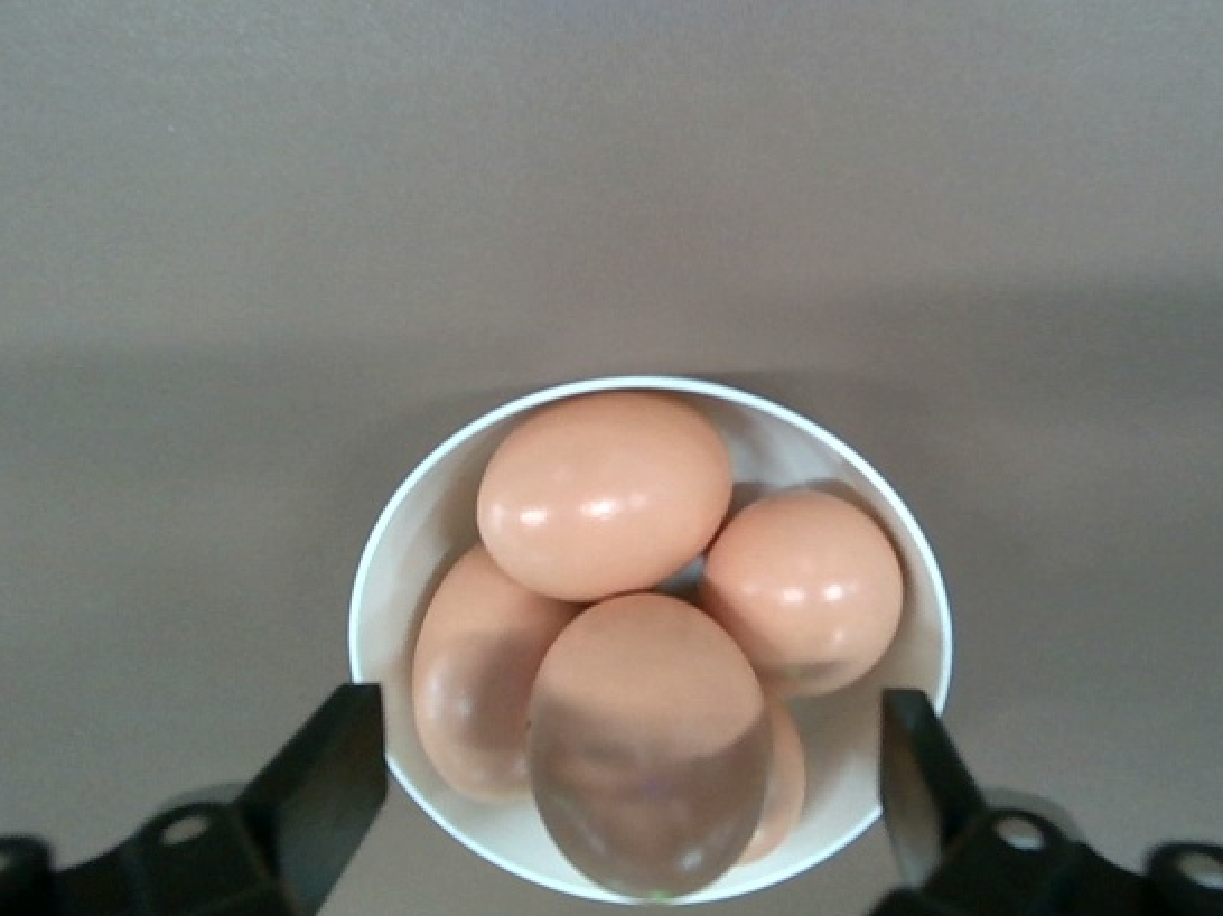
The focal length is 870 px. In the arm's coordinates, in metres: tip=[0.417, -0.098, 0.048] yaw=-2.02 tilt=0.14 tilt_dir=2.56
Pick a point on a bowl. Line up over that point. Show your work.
Bowl: pixel (384, 565)
Spot straight below the gripper: (640, 708)
Offset right in the image ≈ -0.053 m
Offset up in the image ≈ 0.022 m
Image right, in the arm's axes = (cos(yaw), sin(yaw)) = (cos(-2.02), sin(-2.02)) = (-0.434, -0.901)
Image up, in the arm's axes = (-sin(yaw), cos(yaw)) = (0.901, -0.434)
Move = offset right × image right + offset up × image up = -0.053 × (-0.434, -0.901) + 0.022 × (0.901, -0.434) = (0.043, 0.038) m
Goal = tip + move = (0.417, -0.098) + (0.043, 0.038) = (0.460, -0.060) m
Length of the move = √(0.043² + 0.038²) = 0.057 m
Lined up before moving (within 0.02 m)? 0.057 ≥ 0.02, so no
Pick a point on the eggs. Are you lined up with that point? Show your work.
Eggs: pixel (605, 496)
Spot straight below the gripper: (640, 708)
Offset right in the image ≈ -0.007 m
Offset up in the image ≈ 0.039 m
Image right, in the arm's axes = (cos(yaw), sin(yaw)) = (cos(-2.02), sin(-2.02)) = (-0.434, -0.901)
Image up, in the arm's axes = (-sin(yaw), cos(yaw)) = (0.901, -0.434)
Move = offset right × image right + offset up × image up = -0.007 × (-0.434, -0.901) + 0.039 × (0.901, -0.434) = (0.038, -0.011) m
Goal = tip + move = (0.417, -0.098) + (0.038, -0.011) = (0.455, -0.109) m
Length of the move = √(0.038² + (-0.011)²) = 0.040 m
Lined up (within 0.02 m)? 0.040 ≥ 0.02, so no
